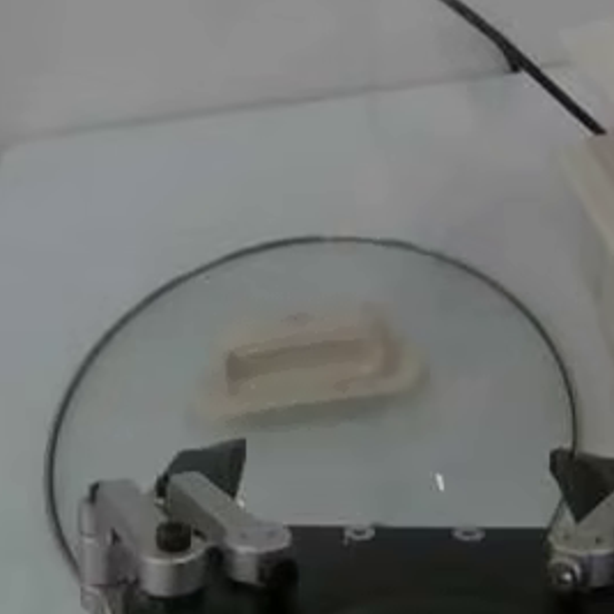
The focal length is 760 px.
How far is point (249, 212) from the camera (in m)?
0.542
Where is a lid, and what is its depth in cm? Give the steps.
Pixel: (348, 350)
Endpoints: (78, 383), (568, 381)
Size in the image = sqrt((568 - 78)^2 + (383 - 381)^2) = 490 px
Actual size ≈ 27.7 cm
Distance = focal length * actual size / size in the image = 760 * 27.7 / 490 = 43.0 cm
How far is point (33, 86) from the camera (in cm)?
60.5
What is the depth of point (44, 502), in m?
0.382
